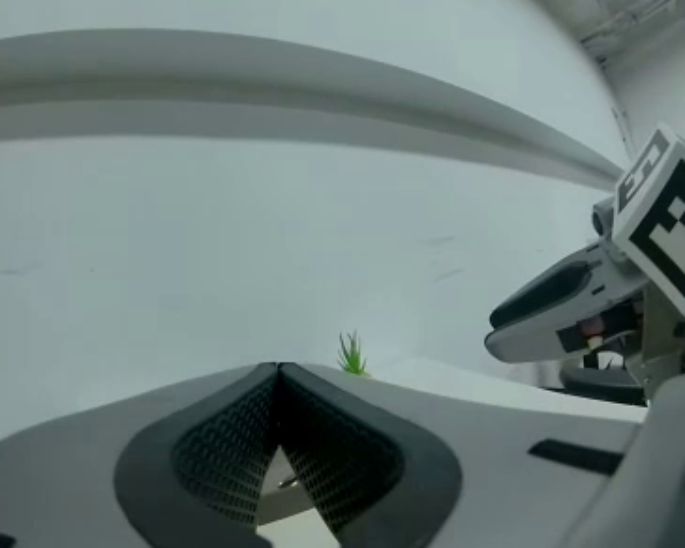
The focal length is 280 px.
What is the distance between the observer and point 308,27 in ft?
1.548

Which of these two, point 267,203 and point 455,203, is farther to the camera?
point 455,203

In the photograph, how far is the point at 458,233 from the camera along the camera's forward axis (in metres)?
0.903

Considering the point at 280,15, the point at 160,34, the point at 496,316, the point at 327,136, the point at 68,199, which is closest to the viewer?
the point at 496,316

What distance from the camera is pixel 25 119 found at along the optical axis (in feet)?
1.004

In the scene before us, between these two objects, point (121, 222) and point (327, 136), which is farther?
point (327, 136)

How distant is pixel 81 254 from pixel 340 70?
2.348 feet

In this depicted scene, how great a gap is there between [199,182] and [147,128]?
17.6cm

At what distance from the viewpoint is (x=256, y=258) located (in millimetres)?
580

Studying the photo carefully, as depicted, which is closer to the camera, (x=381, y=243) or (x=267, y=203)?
(x=267, y=203)

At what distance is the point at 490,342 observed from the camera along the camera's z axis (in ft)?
0.709

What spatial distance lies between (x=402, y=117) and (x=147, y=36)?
738 millimetres

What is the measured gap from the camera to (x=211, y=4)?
364 mm

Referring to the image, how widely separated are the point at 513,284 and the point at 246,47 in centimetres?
116.0

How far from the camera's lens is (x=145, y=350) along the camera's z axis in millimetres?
468

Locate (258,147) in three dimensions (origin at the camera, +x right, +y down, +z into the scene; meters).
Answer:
(-0.187, -0.290, 0.583)

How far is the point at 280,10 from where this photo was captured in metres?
0.439

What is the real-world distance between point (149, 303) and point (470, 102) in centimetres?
106.6

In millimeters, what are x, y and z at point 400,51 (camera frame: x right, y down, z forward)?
(178, -557, 601)

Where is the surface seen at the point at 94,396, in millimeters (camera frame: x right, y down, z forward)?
(-461, 269, 414)

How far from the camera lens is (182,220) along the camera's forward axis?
1.650ft

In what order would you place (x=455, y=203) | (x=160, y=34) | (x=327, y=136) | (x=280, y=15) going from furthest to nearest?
(x=455, y=203), (x=327, y=136), (x=280, y=15), (x=160, y=34)

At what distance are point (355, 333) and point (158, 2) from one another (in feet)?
2.790
